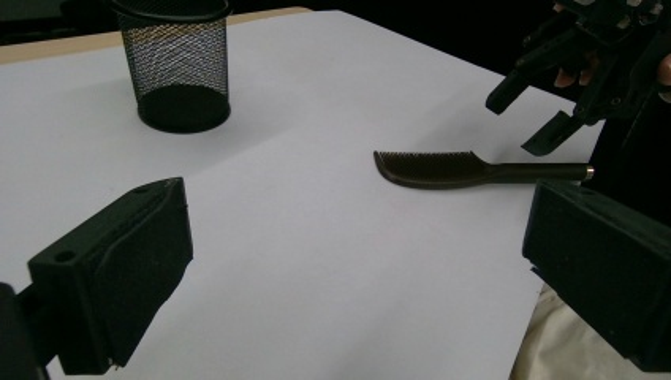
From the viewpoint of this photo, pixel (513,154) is 37.6 cm away.
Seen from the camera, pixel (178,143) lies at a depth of 29.3 cm.
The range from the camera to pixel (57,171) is 24.7 cm.
